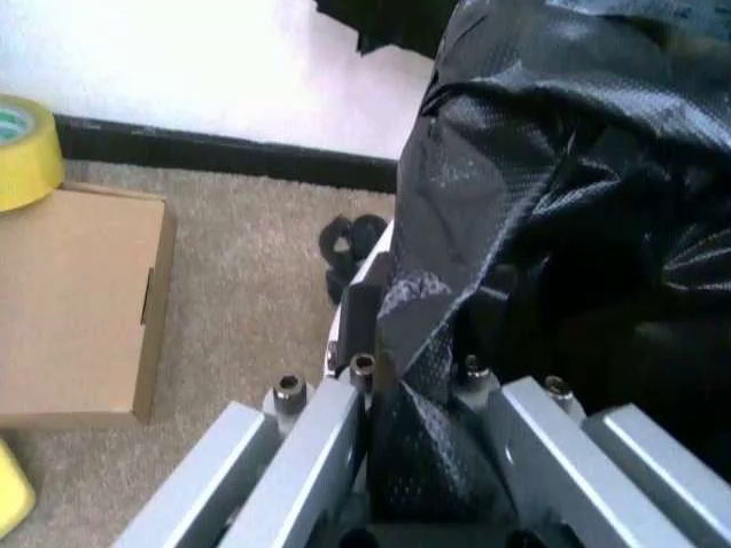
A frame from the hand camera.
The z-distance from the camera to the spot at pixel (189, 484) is 6.6 centimeters.
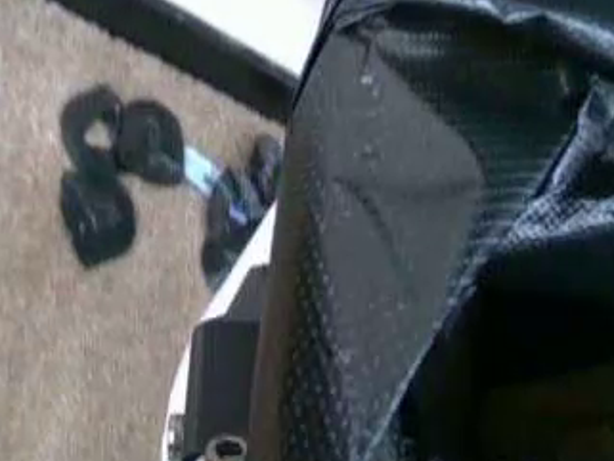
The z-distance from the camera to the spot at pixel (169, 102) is 56.7 centimeters.
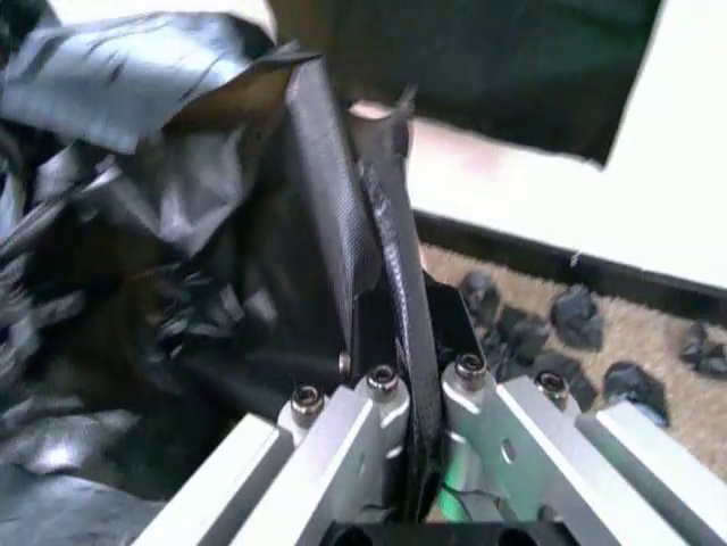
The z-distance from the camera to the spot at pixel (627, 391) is 42.0 centimeters.
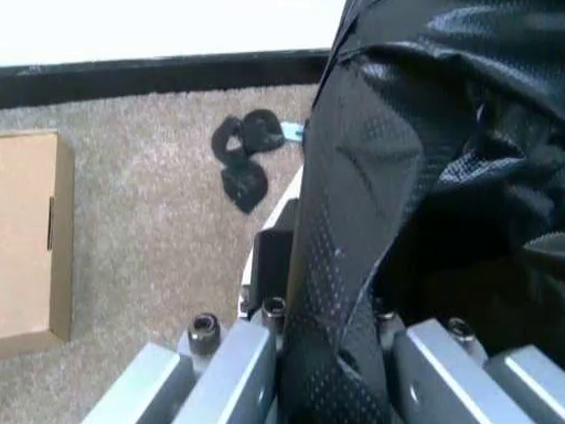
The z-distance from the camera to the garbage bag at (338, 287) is 6.9 centimeters.
